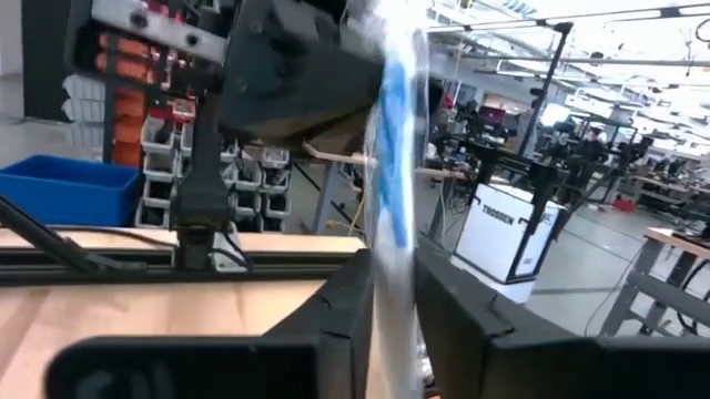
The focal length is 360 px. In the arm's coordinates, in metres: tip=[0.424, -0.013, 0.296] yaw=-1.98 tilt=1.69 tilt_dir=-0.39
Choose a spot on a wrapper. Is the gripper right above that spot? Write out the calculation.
Wrapper: pixel (394, 166)
Where the gripper would land: (391, 261)
Gap right in the picture ≈ -0.006 m
Gap up in the picture ≈ -0.001 m
Picture right, in the arm's axes = (cos(yaw), sin(yaw)) = (cos(-1.98), sin(-1.98)) = (-0.398, -0.917)
Picture up, in the arm's axes = (-sin(yaw), cos(yaw)) = (0.917, -0.398)
Move = gap right × picture right + gap up × picture up = -0.006 × (-0.398, -0.917) + (-0.001) × (0.917, -0.398) = (0.001, 0.006) m
Goal = tip + move = (0.424, -0.013) + (0.001, 0.006) = (0.425, -0.007) m
Distance to move = √(0.001² + 0.006²) = 0.006 m
Lined up (within 0.02 m)? 0.006 < 0.02, so yes
